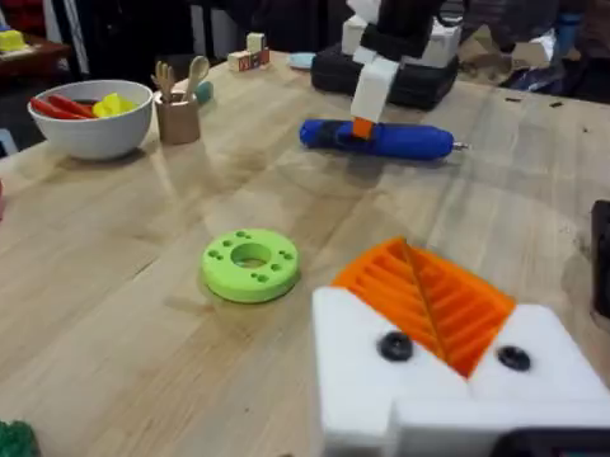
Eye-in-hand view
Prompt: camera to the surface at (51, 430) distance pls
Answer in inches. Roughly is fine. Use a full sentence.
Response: The surface at (51, 430) sits 12in from the camera.

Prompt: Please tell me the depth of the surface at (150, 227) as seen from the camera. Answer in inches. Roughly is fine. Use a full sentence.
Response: The z-distance from the camera to the surface at (150, 227) is 19in.

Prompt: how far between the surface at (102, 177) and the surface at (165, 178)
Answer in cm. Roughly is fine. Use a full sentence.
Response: A straight line from the surface at (102, 177) to the surface at (165, 178) would be 8cm long.

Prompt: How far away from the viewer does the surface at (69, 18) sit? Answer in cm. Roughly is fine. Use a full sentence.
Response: The range from the camera to the surface at (69, 18) is 251cm.

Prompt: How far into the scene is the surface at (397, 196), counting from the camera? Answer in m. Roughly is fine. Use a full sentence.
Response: The surface at (397, 196) has a depth from the camera of 0.56m.

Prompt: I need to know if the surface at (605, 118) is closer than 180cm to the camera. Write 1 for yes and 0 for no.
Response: 1

